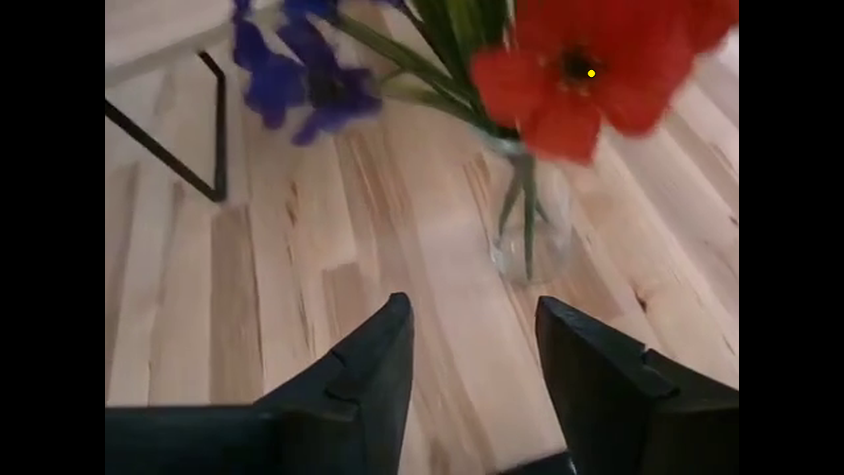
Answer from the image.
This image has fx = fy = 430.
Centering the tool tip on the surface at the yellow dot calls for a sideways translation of 0.6 in to the right.
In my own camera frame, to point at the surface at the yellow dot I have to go up.
